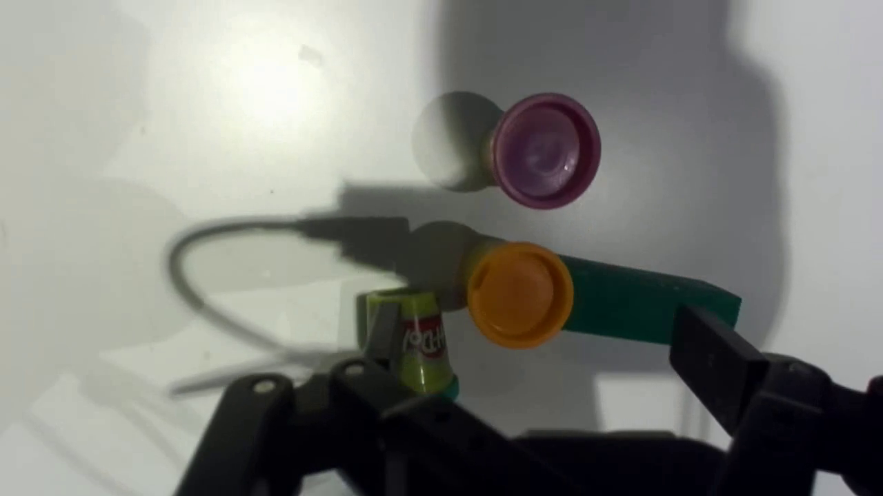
To fit around the orange-lidded tub, the fingers should spread 0.052 meters.
